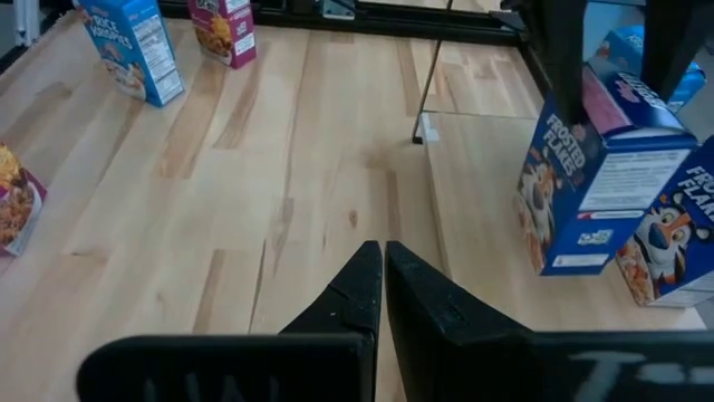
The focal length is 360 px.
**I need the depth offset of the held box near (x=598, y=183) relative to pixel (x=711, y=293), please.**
-7.0 cm.

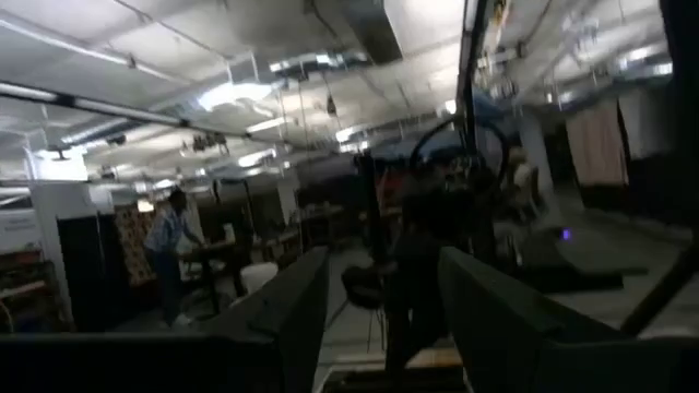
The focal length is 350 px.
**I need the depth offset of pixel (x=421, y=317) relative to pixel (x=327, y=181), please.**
-515.4 cm.

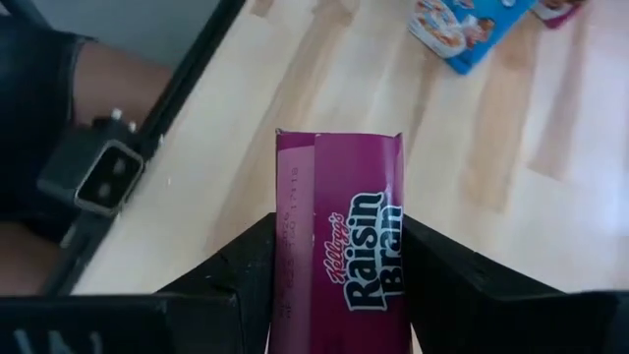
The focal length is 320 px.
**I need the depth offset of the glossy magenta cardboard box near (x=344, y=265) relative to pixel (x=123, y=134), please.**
-12.8 cm.

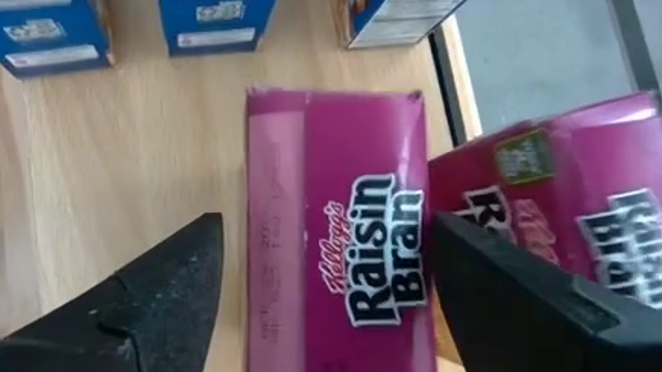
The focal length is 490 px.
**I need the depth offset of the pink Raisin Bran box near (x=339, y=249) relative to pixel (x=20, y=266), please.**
-13.0 cm.

